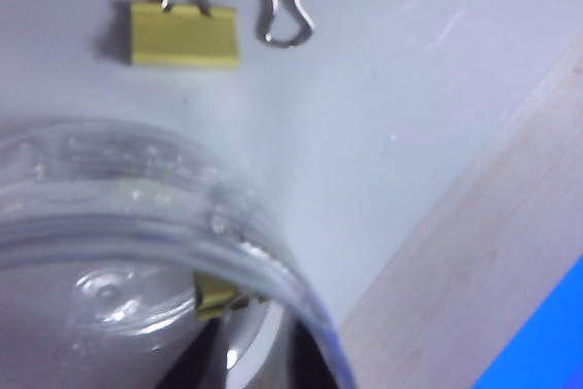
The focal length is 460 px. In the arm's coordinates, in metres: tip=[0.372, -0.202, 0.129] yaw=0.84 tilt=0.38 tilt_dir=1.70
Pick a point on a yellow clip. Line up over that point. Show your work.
Yellow clip: at (217, 293)
Where the gripper would land: (235, 240)
Gap right in the image ≈ -0.006 m
Gap up in the image ≈ -0.015 m
Image right, in the arm's axes = (cos(yaw), sin(yaw)) = (cos(0.84), sin(0.84)) = (0.667, 0.745)
Image up, in the arm's axes = (-sin(yaw), cos(yaw)) = (-0.745, 0.667)
Move = gap right × image right + gap up × image up = -0.006 × (0.667, 0.745) + (-0.015) × (-0.745, 0.667) = (0.007, -0.014) m
Goal = tip + move = (0.372, -0.202) + (0.007, -0.014) = (0.379, -0.216) m
Distance to move = √(0.007² + (-0.014)²) = 0.016 m
Lined up to begin with (within 0.02 m)? 0.016 < 0.02, so yes
